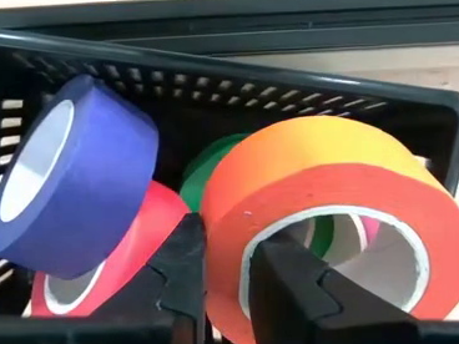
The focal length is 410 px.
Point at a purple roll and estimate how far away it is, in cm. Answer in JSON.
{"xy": [77, 176], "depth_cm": 10.6}
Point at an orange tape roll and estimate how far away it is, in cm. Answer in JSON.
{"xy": [319, 166], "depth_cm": 8.2}
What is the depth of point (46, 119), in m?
0.133
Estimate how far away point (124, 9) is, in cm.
13.9
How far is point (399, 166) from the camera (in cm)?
8.4
